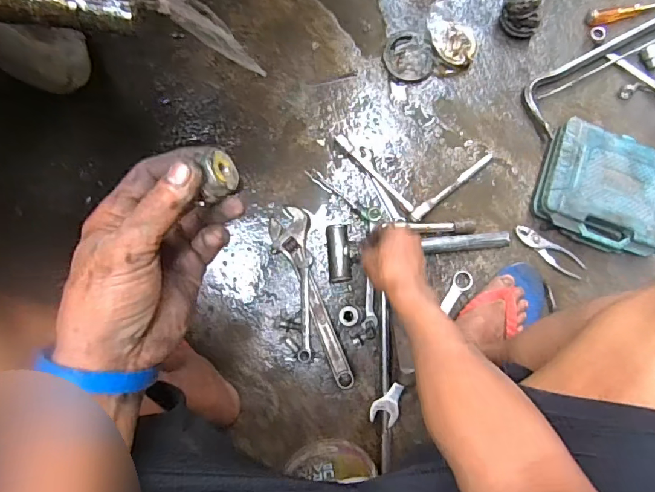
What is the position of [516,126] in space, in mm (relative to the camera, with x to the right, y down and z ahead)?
(336, -211, 769)

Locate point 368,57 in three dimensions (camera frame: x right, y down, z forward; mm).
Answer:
(71, -316, 765)

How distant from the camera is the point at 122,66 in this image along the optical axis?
0.774m

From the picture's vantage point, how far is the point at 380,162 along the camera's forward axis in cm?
75.8

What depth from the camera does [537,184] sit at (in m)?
0.752

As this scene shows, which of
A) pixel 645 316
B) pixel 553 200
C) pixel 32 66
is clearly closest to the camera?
pixel 645 316

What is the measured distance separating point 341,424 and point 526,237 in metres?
0.437

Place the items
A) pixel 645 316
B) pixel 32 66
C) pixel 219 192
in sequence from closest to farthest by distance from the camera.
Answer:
pixel 219 192
pixel 645 316
pixel 32 66

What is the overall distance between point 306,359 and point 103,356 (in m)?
0.480

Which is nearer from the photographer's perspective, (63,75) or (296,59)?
(63,75)

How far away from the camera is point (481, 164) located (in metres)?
0.758

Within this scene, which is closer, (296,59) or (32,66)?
(32,66)

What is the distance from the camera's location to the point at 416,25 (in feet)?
2.503

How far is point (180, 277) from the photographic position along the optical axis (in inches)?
12.81

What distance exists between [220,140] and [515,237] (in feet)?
1.695

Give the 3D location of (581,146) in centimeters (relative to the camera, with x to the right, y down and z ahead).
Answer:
(42.3, -16.6, 70.9)

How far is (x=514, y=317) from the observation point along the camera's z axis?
0.705m

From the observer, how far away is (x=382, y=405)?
70.3 cm

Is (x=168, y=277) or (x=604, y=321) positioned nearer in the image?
(x=168, y=277)

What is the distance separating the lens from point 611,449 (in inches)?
13.03

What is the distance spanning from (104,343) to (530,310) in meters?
0.657

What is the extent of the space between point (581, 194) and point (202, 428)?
0.643 metres

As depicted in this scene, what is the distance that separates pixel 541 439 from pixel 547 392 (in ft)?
0.191
